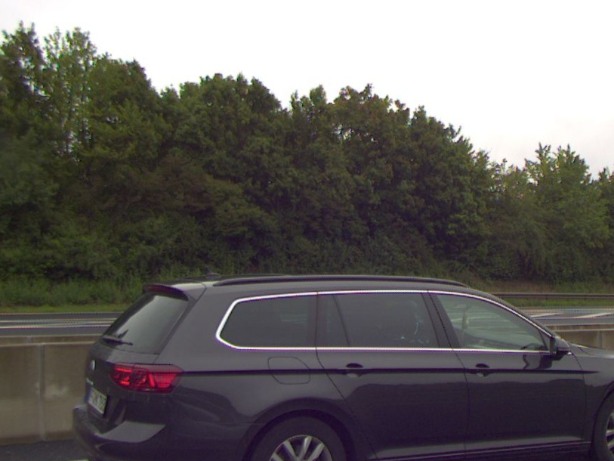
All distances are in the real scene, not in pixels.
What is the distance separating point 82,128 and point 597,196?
3738 cm

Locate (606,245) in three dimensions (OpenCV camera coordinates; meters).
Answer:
(23.68, 1.14, 57.36)

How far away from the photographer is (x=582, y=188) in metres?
56.6

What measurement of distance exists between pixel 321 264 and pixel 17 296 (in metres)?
16.3

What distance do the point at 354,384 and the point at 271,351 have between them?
1.82 feet

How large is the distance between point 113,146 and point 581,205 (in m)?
34.0

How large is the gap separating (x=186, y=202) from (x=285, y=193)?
6.38 m

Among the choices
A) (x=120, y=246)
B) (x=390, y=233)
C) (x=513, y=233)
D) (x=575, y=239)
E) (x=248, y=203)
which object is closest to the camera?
(x=120, y=246)

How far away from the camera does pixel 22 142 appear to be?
3406 cm

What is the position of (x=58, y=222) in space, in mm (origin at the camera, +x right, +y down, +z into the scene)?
(-11246, -297, 34858)

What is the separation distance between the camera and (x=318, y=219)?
144 feet

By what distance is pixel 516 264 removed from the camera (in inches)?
2062

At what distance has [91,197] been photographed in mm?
38916

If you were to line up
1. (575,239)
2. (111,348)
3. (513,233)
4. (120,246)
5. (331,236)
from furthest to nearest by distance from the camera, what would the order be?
(575,239), (513,233), (331,236), (120,246), (111,348)

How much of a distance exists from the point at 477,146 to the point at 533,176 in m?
5.67

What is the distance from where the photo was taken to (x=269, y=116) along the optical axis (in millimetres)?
42309

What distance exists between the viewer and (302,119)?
46.7 meters

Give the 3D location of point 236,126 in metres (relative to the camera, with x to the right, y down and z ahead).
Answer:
(-3.89, -5.64, 42.99)

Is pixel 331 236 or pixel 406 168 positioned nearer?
pixel 331 236

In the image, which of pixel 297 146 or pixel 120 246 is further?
pixel 297 146

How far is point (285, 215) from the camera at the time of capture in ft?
139

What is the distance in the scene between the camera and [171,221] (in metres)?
37.5

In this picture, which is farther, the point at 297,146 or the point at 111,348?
the point at 297,146
